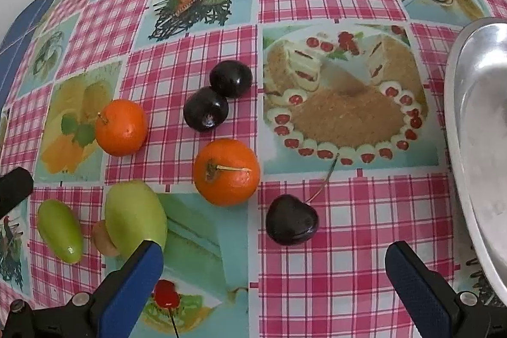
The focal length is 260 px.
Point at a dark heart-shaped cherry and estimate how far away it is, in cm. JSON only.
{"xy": [291, 222], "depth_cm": 12.8}
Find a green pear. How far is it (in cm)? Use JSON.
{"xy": [135, 216], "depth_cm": 12.7}
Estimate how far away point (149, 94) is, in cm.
18.2
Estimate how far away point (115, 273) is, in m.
0.075
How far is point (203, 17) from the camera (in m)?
0.194
